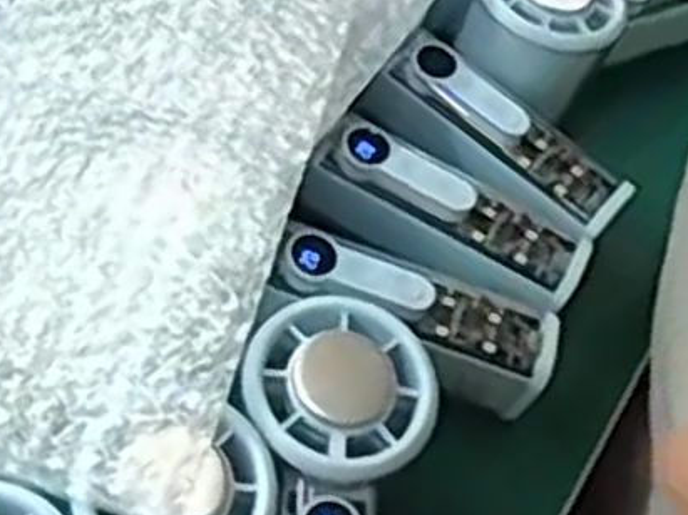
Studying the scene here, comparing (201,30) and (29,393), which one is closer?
(29,393)

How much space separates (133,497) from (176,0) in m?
0.18

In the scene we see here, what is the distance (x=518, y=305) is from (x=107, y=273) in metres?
0.14

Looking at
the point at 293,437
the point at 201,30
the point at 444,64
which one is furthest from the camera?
the point at 444,64

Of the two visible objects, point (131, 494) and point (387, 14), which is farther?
point (387, 14)

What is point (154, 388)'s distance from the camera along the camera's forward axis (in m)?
0.34

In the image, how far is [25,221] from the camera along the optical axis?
0.37 m

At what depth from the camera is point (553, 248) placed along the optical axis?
44.3cm

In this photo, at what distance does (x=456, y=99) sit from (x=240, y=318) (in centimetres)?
14.6

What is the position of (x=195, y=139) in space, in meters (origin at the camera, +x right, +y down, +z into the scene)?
(-0.048, -0.038, 0.390)

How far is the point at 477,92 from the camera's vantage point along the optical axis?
46.0 centimetres

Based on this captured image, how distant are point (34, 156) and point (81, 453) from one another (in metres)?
0.10

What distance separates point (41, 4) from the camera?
1.363 ft

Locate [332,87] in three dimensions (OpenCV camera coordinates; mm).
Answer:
(-4, -56, 406)

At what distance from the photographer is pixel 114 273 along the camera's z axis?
0.36 meters

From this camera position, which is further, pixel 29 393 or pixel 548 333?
pixel 548 333

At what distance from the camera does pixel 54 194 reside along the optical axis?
37.7cm

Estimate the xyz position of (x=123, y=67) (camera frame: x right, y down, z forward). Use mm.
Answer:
(-74, -64, 402)

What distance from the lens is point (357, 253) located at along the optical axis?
41.0 centimetres

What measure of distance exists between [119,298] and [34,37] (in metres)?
0.11

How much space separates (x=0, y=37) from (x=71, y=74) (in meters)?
0.03

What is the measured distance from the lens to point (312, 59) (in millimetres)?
408

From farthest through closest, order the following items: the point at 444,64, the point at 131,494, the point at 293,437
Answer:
the point at 444,64, the point at 293,437, the point at 131,494
